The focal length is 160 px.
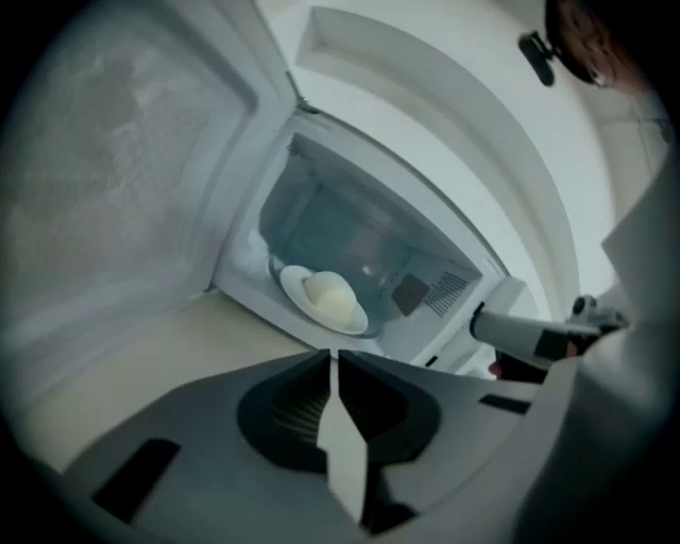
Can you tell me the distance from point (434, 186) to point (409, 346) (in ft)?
0.70

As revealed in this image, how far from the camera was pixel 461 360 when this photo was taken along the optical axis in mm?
167

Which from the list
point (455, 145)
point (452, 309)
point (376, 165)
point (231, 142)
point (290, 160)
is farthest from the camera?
point (455, 145)

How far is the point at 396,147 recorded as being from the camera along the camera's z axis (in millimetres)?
132

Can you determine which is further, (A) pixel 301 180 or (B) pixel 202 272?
(A) pixel 301 180

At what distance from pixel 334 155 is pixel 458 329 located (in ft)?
0.88

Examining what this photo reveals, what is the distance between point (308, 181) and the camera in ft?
0.93

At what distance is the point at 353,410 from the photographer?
8.4 cm

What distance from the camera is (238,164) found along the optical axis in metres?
0.10

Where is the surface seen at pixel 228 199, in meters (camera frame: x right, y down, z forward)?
(-0.099, -0.065, 0.119)

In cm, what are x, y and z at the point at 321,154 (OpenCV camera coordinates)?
(-2.0, -12.7, 15.0)

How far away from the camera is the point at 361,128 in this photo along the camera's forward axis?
0.407 ft

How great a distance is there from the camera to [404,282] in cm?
33.5

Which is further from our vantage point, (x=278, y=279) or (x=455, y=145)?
(x=455, y=145)

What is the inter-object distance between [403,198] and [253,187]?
150mm

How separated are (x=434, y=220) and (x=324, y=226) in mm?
286

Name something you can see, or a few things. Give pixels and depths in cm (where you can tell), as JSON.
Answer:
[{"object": "cream counter", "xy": [160, 362]}, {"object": "white plate", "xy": [292, 286], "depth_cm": 21.4}]

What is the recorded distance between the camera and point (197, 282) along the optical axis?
0.446 feet
